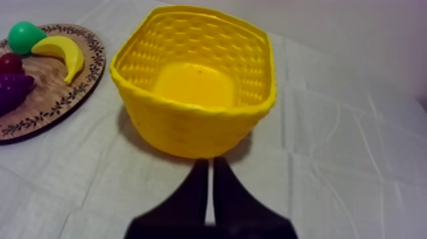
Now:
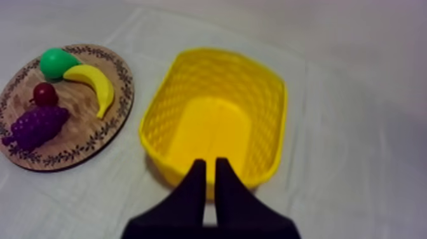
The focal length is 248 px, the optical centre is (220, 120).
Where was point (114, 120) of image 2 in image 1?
[83, 85]
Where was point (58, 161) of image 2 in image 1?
[18, 129]
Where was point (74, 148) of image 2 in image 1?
[38, 115]
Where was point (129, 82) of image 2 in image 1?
[101, 51]
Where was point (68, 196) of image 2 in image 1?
[28, 167]
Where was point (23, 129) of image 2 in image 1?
out of view
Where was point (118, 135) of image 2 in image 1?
[87, 100]
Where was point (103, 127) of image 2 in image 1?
[71, 92]
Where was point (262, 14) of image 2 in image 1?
out of view
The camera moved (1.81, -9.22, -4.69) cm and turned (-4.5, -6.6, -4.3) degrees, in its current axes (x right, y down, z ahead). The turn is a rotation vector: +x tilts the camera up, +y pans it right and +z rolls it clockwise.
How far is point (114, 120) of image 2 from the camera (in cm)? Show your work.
Same point in image 1: (83, 85)
Lens distortion: too large to triangulate
Depth by eye ~ 38.7 cm
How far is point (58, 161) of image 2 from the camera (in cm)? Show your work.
Same point in image 1: (18, 129)
Lens distortion: too large to triangulate
Depth by eye ~ 32.4 cm
